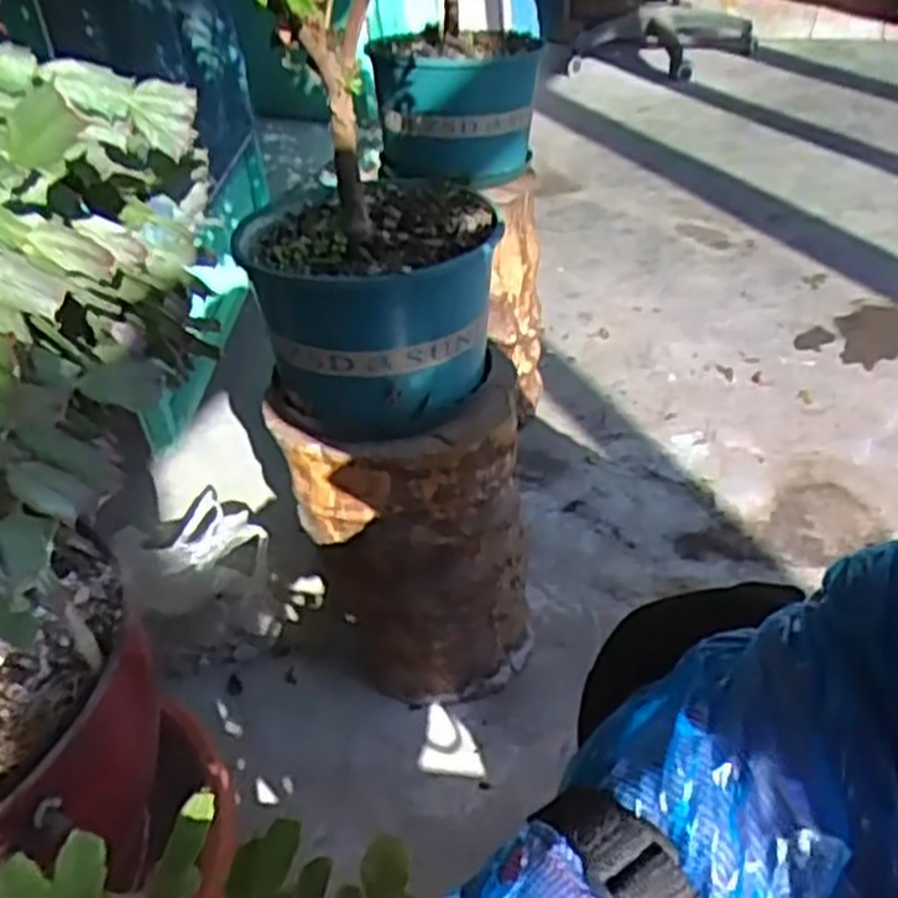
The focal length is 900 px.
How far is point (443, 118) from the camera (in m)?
0.937
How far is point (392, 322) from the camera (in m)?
0.657
